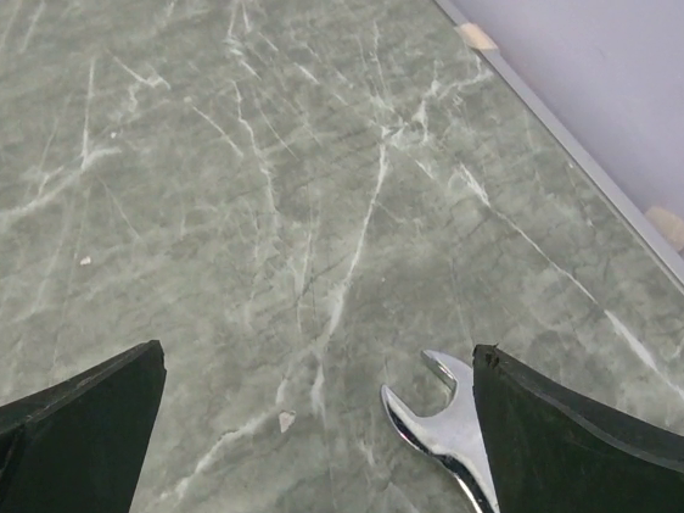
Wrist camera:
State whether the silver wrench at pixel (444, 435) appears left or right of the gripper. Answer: right
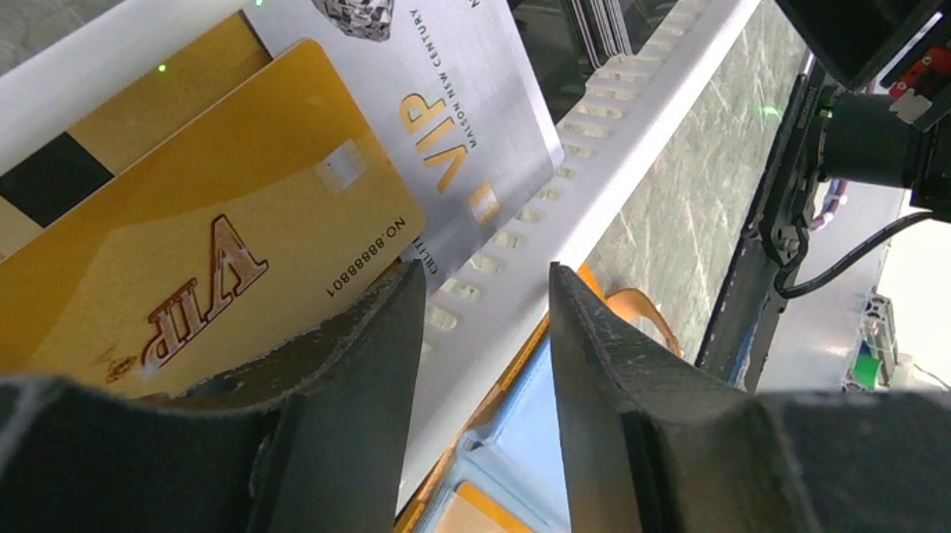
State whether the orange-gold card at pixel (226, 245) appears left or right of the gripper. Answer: left
